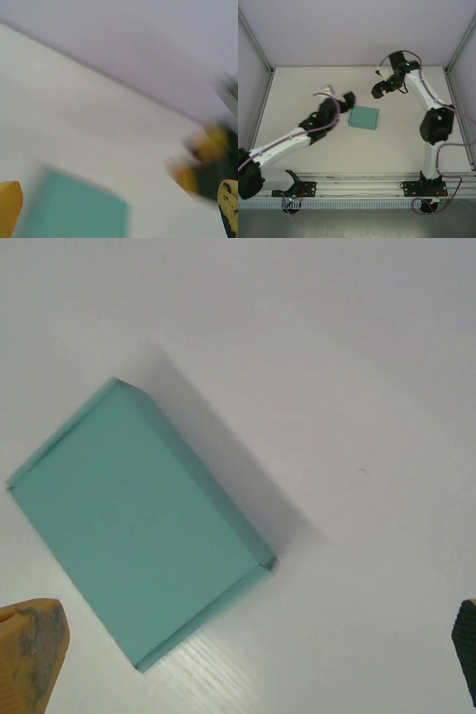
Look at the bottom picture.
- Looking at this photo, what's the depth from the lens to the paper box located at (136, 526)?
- 22.7cm
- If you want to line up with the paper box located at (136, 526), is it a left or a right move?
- left
